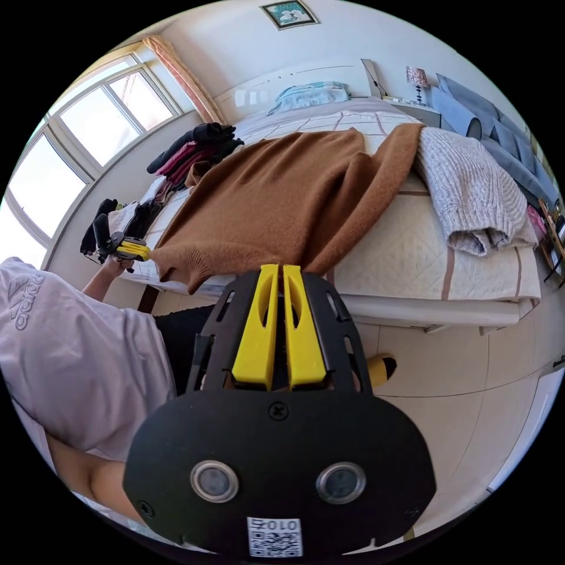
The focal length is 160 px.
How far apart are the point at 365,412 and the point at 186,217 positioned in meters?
0.533

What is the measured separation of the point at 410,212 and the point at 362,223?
0.369ft

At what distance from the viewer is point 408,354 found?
1.879 ft

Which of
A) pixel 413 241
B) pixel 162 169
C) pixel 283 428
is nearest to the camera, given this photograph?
pixel 283 428

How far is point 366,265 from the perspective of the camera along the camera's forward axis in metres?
0.224

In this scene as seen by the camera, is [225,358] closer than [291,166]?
Yes

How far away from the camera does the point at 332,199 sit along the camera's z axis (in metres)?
0.244

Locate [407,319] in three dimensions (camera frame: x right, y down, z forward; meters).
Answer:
(0.244, 0.063, 0.264)

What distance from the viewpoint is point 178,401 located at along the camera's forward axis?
0.144ft

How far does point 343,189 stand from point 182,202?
0.628 m

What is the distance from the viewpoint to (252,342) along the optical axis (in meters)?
0.070

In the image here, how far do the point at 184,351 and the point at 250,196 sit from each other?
1.219 feet

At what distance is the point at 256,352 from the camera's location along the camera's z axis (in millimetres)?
66

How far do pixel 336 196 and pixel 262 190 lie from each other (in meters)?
0.178

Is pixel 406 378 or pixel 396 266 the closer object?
pixel 396 266

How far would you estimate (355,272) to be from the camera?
0.772ft

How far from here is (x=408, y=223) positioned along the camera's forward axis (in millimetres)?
194

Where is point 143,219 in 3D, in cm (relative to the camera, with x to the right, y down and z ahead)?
(-66.0, -32.3, 57.0)

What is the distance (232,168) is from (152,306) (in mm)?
1566

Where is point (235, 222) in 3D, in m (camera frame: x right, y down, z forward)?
(-0.097, -0.133, 0.315)

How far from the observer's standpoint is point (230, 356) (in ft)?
0.212

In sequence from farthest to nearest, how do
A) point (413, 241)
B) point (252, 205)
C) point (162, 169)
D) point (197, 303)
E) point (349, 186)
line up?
point (197, 303) → point (162, 169) → point (252, 205) → point (349, 186) → point (413, 241)

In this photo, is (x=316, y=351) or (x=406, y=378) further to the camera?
(x=406, y=378)
